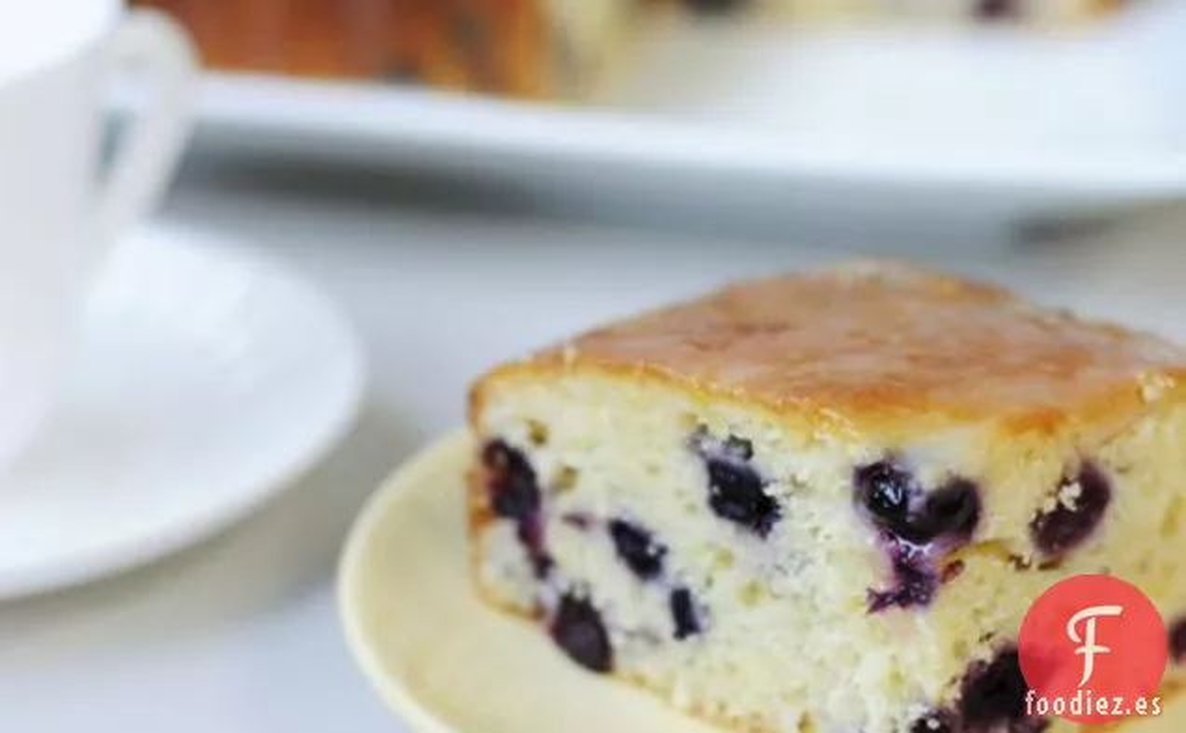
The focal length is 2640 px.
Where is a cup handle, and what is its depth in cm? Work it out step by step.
Position in the image: (151, 124)
Edge pixels: (114, 241), (166, 15)
Apparent size = sqrt((166 - 114)^2 + (241 - 15)^2) = 232 px
Physical size ≈ 4.2 cm
Depth = focal length * physical size / apparent size = 2640 * 4.2 / 232 = 47.8 cm
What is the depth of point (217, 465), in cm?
44.6
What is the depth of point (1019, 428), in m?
0.37
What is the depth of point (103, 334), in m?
0.51
